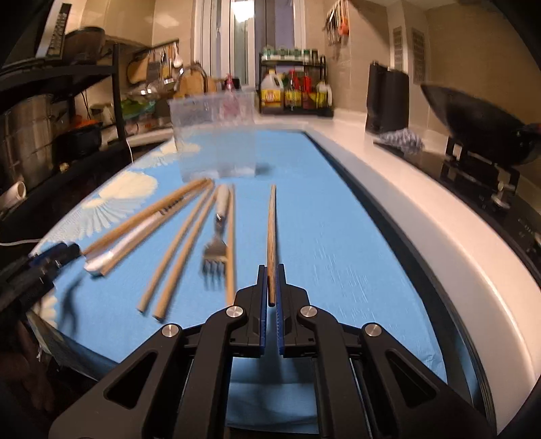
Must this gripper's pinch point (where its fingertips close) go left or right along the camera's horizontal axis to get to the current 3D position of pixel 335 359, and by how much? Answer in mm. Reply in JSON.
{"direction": "right", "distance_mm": 20}

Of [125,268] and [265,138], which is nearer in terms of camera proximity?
[125,268]

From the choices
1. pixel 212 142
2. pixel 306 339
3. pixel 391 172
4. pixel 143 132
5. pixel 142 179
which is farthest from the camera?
pixel 143 132

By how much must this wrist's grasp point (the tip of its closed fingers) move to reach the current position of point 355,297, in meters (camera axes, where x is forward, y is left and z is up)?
(0.019, -0.066, -0.024)

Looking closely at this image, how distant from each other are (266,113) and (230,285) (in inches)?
44.96

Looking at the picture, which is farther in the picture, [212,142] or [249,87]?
[249,87]

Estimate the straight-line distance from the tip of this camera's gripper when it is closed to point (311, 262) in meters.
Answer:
0.07

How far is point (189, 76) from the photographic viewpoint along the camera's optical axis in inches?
37.90

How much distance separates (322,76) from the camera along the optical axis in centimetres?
102.9

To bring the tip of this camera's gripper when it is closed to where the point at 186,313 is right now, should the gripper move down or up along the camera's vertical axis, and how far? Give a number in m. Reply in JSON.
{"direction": "down", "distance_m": 0.033}

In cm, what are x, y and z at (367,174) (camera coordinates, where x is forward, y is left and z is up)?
(27.2, -14.0, 6.8)

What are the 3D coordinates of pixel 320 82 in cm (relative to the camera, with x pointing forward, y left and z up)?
(104.2, -30.6, 85.0)

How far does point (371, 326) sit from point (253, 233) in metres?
0.17

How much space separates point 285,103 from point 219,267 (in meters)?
1.15

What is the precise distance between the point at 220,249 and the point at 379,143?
42.3 centimetres

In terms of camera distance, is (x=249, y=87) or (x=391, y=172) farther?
(x=249, y=87)

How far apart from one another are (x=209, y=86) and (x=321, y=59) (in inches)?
27.92

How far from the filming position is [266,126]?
762 mm

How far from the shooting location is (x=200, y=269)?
176mm

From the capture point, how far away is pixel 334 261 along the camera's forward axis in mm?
184

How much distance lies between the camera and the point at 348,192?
0.992 ft

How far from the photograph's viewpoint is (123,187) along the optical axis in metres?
0.35

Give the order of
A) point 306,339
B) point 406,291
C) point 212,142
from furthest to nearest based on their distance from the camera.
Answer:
1. point 212,142
2. point 406,291
3. point 306,339

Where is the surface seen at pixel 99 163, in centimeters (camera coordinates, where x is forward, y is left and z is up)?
(61.5, 70.6, 24.0)

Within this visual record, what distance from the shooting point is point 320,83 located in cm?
104.7

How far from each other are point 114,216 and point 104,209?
5.0 cm

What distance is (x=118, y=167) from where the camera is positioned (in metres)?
0.78
